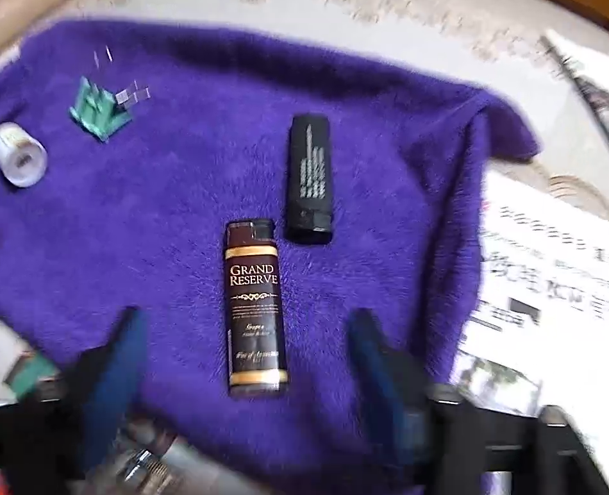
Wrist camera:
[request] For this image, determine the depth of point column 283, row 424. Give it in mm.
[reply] 145 mm
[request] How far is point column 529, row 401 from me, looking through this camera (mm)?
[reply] 157 mm
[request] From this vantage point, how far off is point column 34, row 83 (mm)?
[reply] 233 mm
